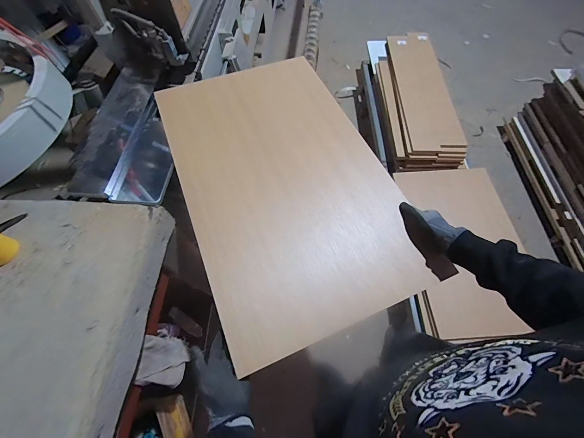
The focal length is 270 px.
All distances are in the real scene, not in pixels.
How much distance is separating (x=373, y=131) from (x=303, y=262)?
145.6cm

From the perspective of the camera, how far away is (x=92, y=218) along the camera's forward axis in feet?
2.15

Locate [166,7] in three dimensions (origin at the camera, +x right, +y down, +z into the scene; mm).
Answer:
(-336, -568, 717)

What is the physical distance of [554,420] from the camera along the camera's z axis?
0.17m

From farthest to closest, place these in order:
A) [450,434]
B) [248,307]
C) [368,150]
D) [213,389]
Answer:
[368,150], [248,307], [213,389], [450,434]

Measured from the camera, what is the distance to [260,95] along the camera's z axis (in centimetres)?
82.9

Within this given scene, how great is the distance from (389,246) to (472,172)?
1225 mm

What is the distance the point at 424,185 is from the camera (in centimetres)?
155.4

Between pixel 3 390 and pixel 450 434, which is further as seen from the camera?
pixel 3 390

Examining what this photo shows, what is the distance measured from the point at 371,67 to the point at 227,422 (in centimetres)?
227.9

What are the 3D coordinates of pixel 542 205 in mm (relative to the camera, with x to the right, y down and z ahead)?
(1640, -86, 1750)

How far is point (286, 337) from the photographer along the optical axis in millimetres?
525

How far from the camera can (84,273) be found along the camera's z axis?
59.6 centimetres

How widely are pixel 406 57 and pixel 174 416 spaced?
2.25 meters

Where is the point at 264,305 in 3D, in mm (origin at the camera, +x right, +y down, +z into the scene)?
(-57, 181, 560)

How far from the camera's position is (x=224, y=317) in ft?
1.79

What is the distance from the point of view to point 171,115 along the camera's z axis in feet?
2.54

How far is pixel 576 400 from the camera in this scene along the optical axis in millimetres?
184

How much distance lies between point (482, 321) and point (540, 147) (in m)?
1.45

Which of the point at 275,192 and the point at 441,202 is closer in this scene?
the point at 275,192

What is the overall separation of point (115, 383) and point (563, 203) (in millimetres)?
2337

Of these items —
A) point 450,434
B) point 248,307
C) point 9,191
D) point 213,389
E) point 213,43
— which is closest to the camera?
point 450,434

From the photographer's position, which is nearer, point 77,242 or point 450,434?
point 450,434
